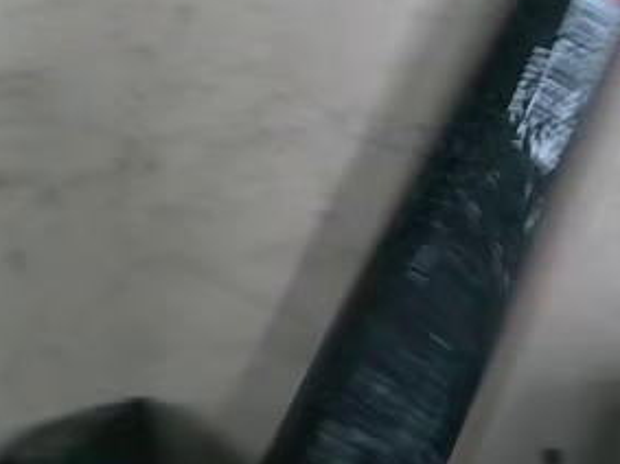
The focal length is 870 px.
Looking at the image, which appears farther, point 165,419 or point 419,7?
point 419,7

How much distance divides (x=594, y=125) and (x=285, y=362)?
0.05 metres

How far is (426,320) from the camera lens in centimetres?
9.4

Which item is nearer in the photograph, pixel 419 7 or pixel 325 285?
pixel 325 285

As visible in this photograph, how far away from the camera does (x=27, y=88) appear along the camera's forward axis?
0.13 metres

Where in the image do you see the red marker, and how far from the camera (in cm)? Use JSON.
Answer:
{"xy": [450, 276], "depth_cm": 9.6}

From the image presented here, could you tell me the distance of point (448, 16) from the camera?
0.424 ft

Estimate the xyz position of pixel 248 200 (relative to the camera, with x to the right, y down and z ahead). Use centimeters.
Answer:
(-0.8, -0.4, 11.6)

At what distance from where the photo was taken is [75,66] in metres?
0.13

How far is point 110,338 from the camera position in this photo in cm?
10.7

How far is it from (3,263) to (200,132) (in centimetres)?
3.2

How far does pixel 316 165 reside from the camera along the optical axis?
11.8cm

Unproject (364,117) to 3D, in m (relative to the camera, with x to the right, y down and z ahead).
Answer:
(0.007, -0.015, 0.121)

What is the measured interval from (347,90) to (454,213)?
3.2cm

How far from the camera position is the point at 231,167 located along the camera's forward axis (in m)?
0.12

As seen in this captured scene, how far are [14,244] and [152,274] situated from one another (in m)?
0.02

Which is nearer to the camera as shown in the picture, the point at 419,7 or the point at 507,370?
the point at 507,370

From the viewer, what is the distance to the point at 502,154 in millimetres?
103
